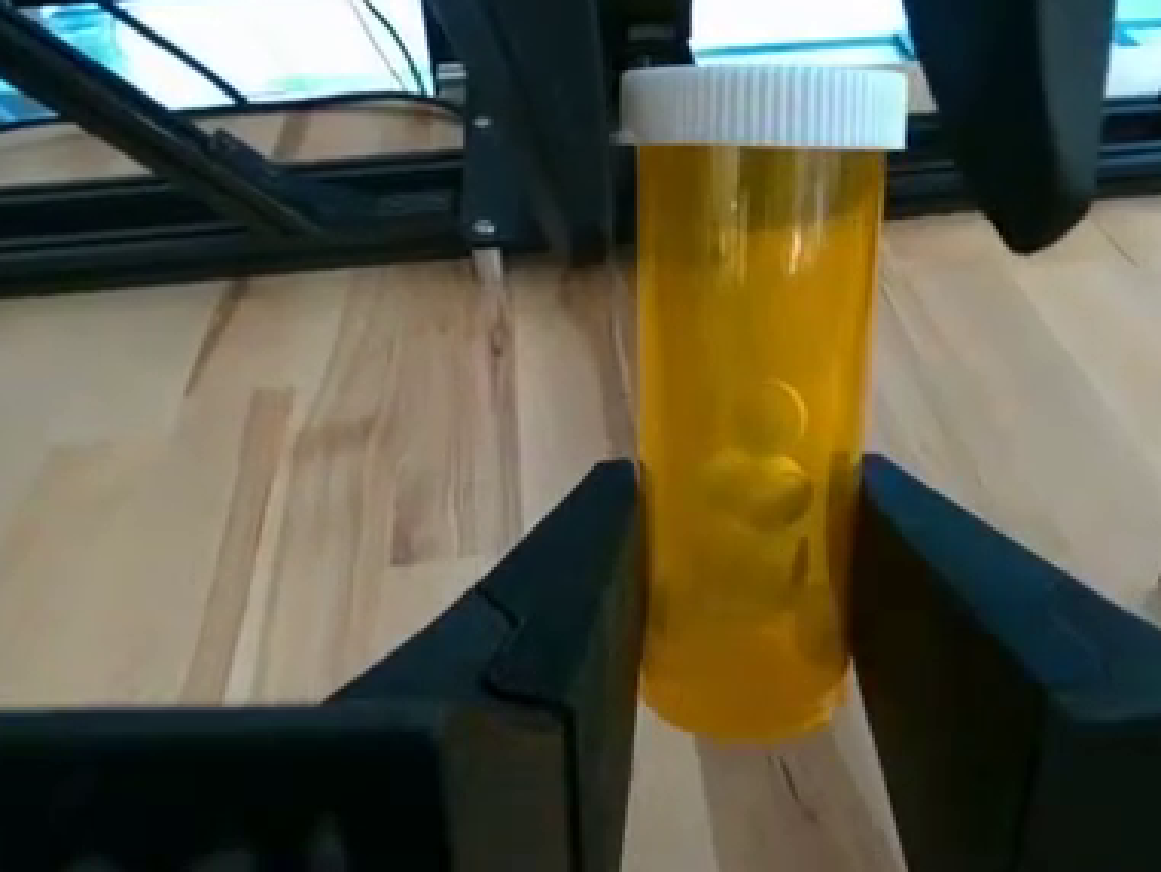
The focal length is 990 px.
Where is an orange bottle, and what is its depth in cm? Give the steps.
Position in the image: (760, 376)
Opposite edges: (764, 65), (764, 742)
Apparent span = 742 - 65 = 677 px
True span ≈ 6.3 cm
Distance from the camera = focal length × true span / apparent span = 990 × 6.3 / 677 = 9.2 cm
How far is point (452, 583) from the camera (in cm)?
31.4
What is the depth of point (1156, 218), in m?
0.483
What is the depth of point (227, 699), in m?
0.281
